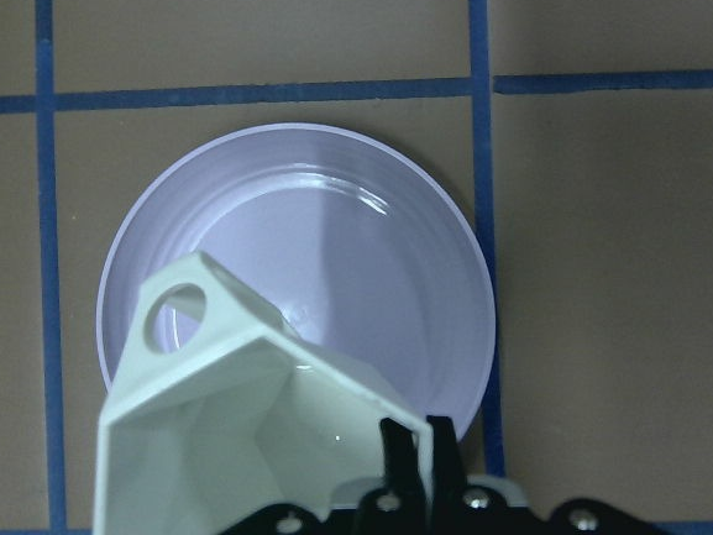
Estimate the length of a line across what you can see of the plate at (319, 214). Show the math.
True size ≈ 18.9 cm
Edges: (113, 240), (492, 295)
Size in pixels = √((492 − 113)² + (295 − 240)²) = 383 px
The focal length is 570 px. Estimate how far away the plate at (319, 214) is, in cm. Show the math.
Depth = focal length × true size ÷ size in pixels = 570 × 18.9 ÷ 383 = 28.1 cm
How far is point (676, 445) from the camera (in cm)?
30.1
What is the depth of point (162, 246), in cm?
29.8
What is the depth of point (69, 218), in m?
0.312
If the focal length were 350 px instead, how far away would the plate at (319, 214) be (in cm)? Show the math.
Depth = focal length × true size ÷ size in pixels = 350 × 18.9 ÷ 383 = 17.3 cm
